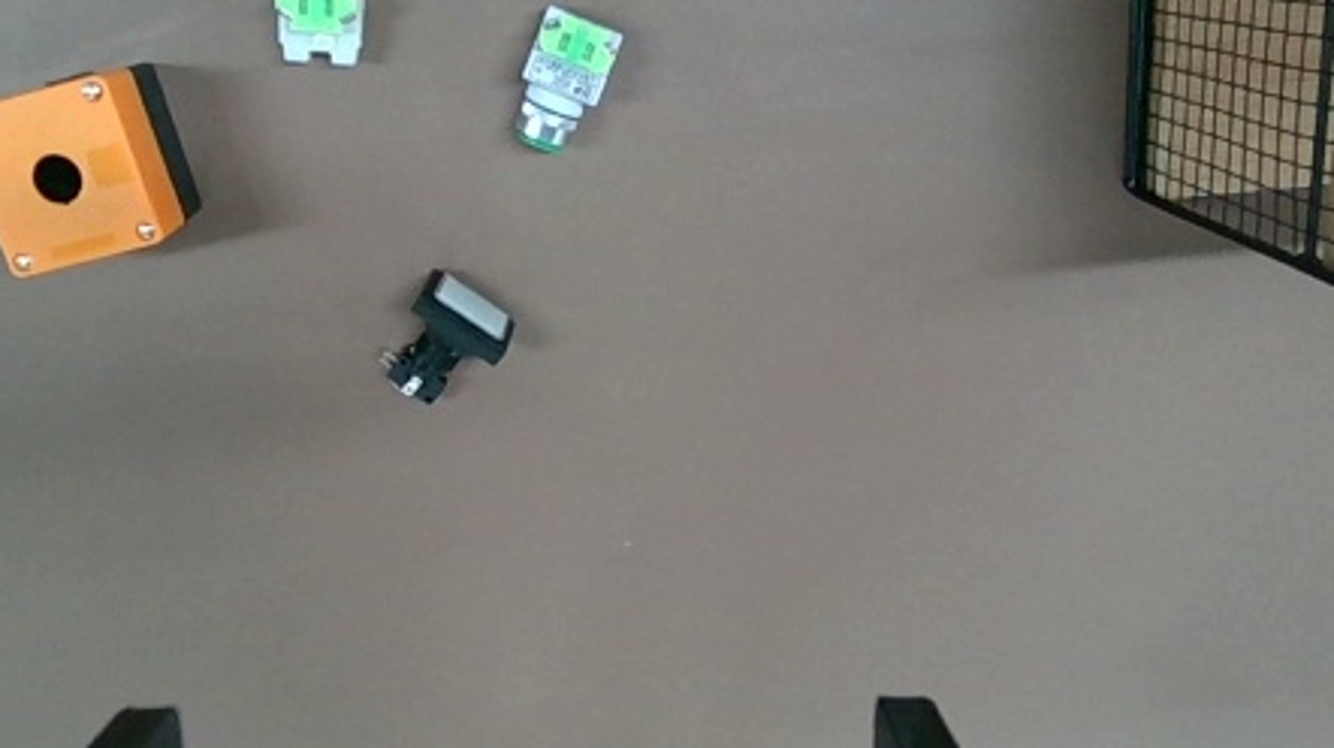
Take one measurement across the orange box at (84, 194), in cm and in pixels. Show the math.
Real size ~ 7.7 cm
Opposite edges: (53, 86), (102, 256)
Apparent size = sqrt((102 - 53)**2 + (256 - 86)**2) = 177 px
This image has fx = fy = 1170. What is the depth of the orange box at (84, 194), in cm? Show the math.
Distance = focal length * real size / apparent size = 1170 * 7.7 / 177 = 50.9 cm
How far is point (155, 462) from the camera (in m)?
0.620
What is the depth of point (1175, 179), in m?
0.573
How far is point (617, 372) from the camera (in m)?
0.617
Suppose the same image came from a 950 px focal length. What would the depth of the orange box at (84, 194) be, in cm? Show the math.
Distance = focal length * real size / apparent size = 950 * 7.7 / 177 = 41.3 cm
